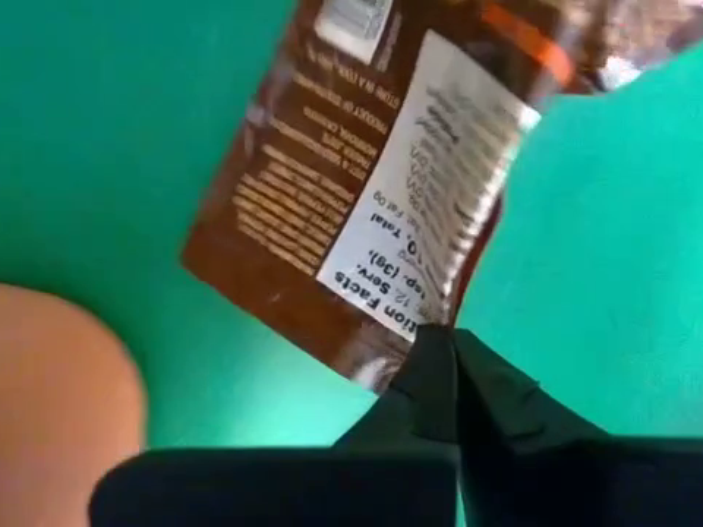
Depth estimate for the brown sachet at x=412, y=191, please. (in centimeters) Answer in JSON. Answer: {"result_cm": 10.4}
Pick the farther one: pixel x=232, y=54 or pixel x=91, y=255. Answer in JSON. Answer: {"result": "pixel x=91, y=255"}
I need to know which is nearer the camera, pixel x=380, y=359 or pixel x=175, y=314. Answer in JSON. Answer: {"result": "pixel x=380, y=359"}
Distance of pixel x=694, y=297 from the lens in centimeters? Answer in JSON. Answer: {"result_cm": 12.6}
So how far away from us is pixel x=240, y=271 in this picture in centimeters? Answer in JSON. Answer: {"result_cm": 11.8}
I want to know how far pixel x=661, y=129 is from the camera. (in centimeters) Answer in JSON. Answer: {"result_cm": 10.7}
